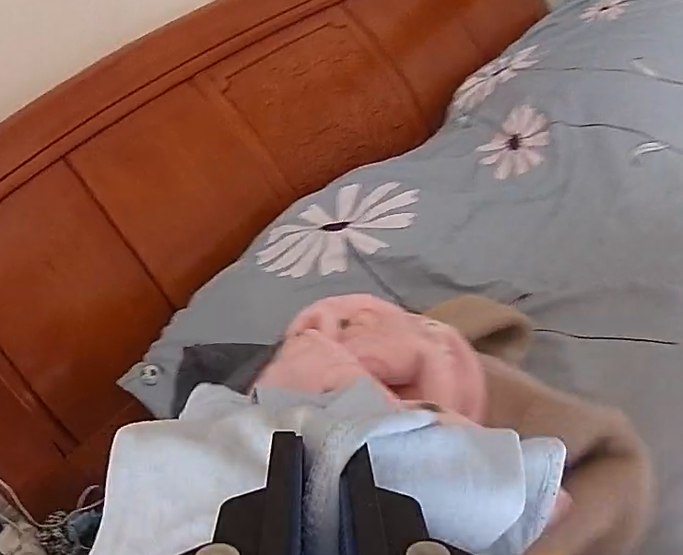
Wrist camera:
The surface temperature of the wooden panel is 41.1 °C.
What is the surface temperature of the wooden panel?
41.1 °C

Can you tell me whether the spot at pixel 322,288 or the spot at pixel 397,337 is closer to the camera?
spot at pixel 397,337

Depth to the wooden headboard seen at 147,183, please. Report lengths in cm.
87.9

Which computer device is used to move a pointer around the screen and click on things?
A mouse

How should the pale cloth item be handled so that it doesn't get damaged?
Grip it gently but firmly and lift it slowly so the fabric doesn't snag or stretch.

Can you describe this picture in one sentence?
A black gripper holds a pale blue cloth item above a bed with grey floral bedding, where pink and brown fabric items lie near a reddish-brown wooden panel.

